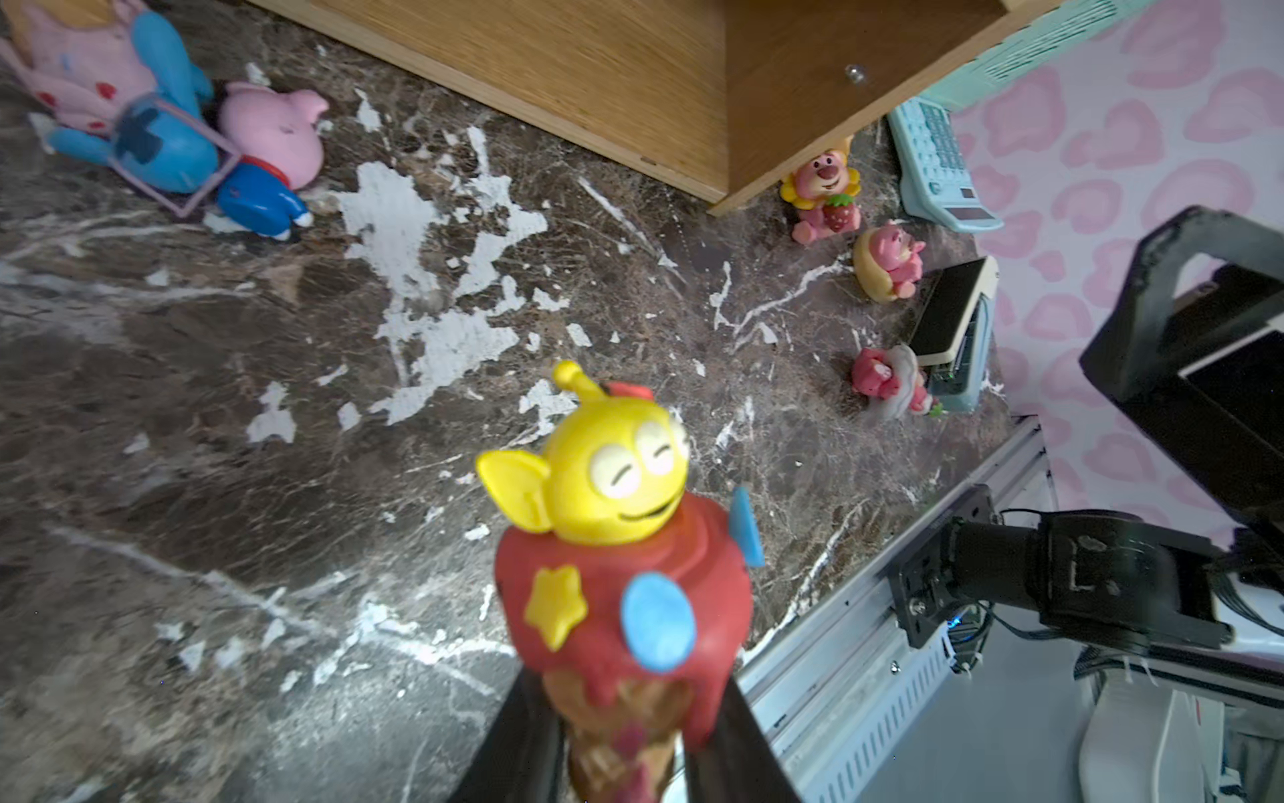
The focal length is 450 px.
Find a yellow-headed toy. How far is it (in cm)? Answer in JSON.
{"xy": [599, 492], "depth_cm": 6.1}
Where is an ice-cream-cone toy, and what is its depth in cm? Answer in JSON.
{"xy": [622, 559], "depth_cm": 6.2}
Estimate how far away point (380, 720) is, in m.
0.177
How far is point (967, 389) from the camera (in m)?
0.415
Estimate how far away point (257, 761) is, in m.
0.157
